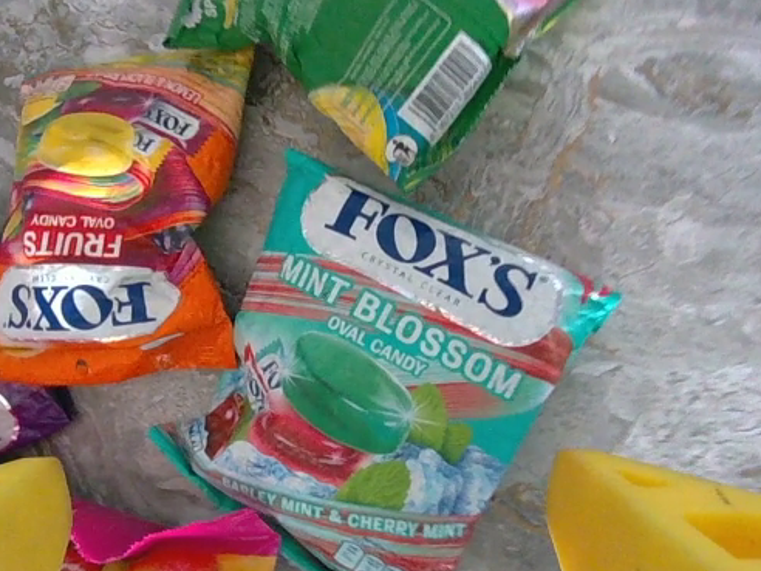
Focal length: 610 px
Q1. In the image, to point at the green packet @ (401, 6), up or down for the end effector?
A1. up

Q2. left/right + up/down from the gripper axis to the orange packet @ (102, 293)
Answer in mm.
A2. left 85 mm, down 52 mm

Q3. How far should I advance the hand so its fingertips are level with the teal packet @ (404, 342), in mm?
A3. 105 mm

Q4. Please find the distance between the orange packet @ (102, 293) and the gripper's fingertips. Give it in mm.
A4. 185 mm

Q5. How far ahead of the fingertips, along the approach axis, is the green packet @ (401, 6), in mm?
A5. 151 mm

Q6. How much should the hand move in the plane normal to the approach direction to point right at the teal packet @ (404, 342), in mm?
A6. right 34 mm, down 43 mm

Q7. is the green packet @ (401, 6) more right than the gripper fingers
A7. yes

